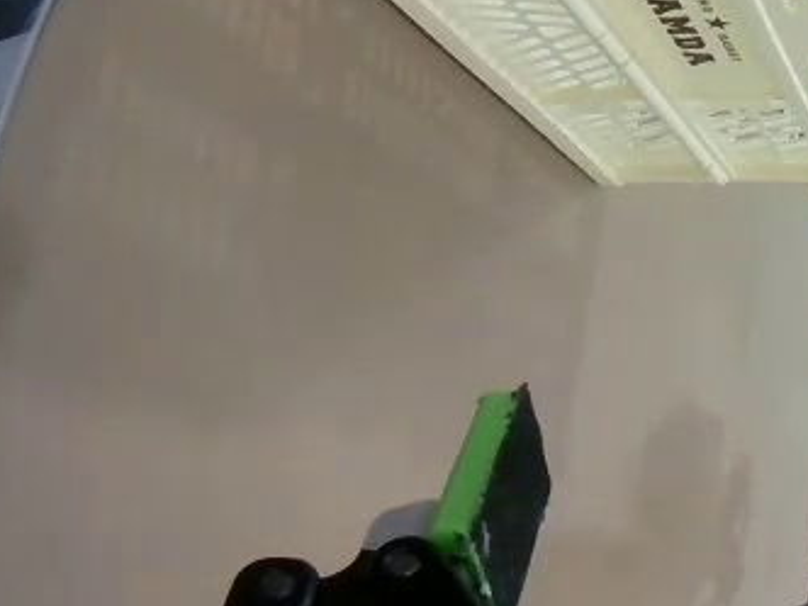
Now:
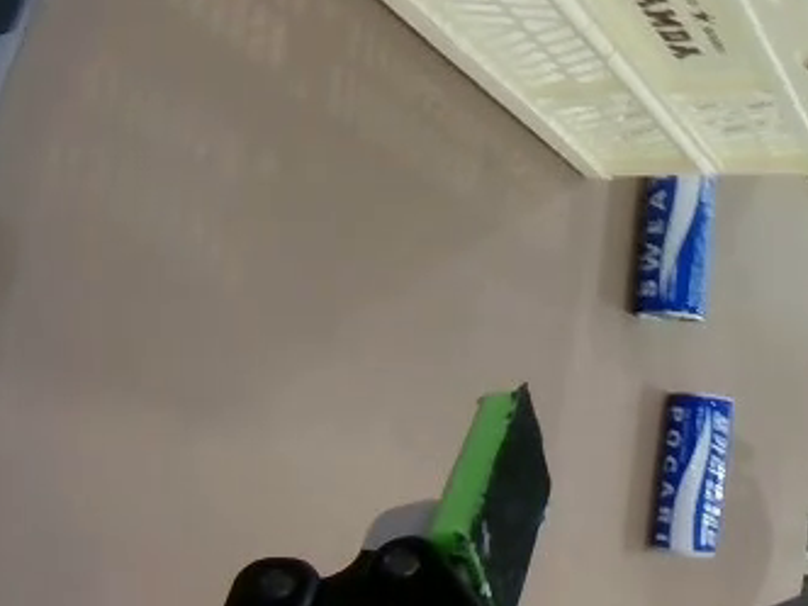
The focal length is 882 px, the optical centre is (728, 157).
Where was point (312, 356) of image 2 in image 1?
[324, 361]
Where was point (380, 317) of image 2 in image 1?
[392, 322]
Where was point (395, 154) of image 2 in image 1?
[408, 159]
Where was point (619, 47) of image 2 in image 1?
[632, 53]
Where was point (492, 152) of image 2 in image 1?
[504, 157]
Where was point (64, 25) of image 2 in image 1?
[78, 28]
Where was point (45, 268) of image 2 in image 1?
[58, 271]
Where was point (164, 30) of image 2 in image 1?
[178, 33]
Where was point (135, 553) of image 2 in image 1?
[146, 557]
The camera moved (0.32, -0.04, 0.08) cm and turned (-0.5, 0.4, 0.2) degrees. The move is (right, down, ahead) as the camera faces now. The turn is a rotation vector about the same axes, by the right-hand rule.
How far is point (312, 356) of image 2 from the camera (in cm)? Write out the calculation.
Match in image 1: (324, 361)
Lens distortion: too large to triangulate
Depth by eye ≈ 33.9 cm
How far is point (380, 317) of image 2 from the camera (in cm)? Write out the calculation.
Match in image 1: (392, 322)
Lens distortion: too large to triangulate
Depth by eye ≈ 38.3 cm
